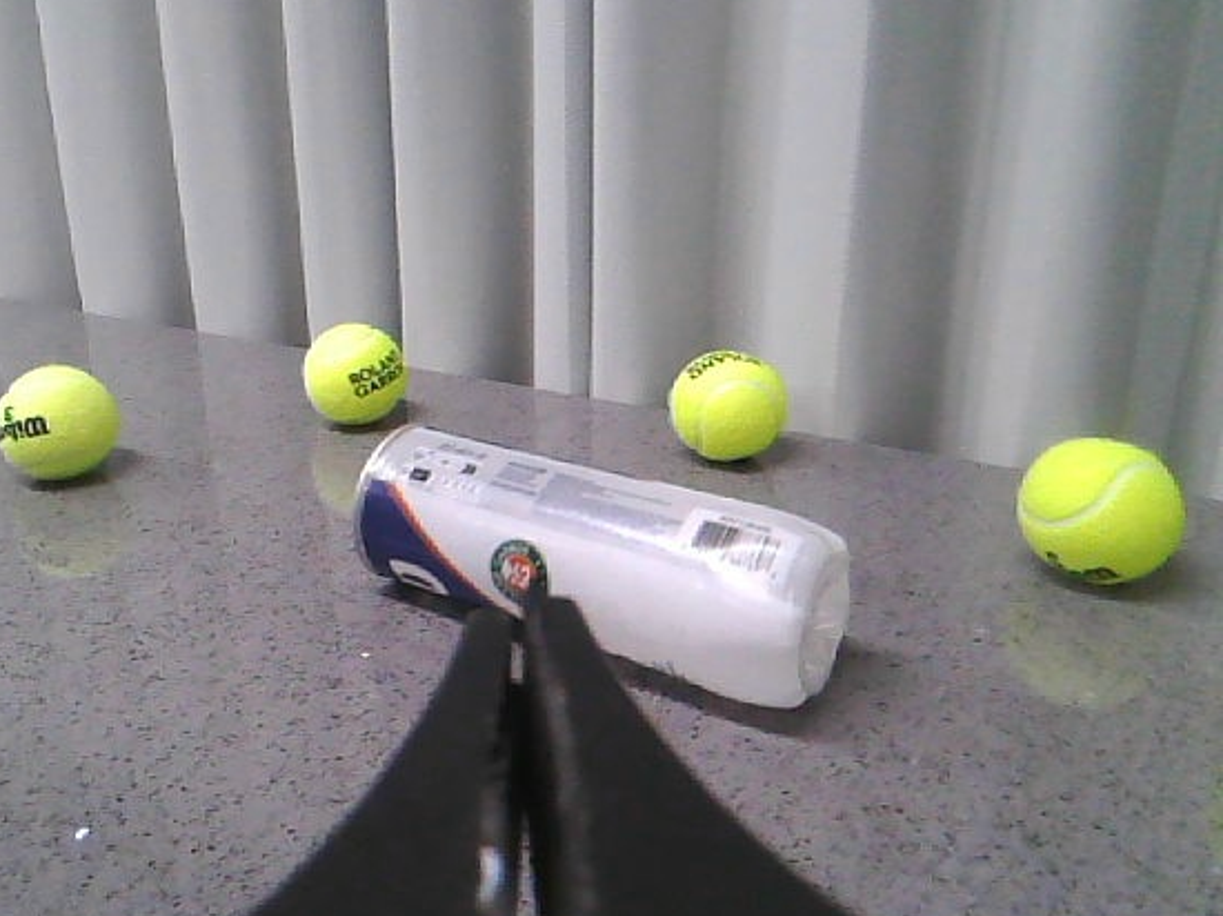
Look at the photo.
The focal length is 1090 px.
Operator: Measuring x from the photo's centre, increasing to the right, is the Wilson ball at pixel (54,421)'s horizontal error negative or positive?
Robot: negative
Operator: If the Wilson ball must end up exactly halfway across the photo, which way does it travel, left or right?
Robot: right
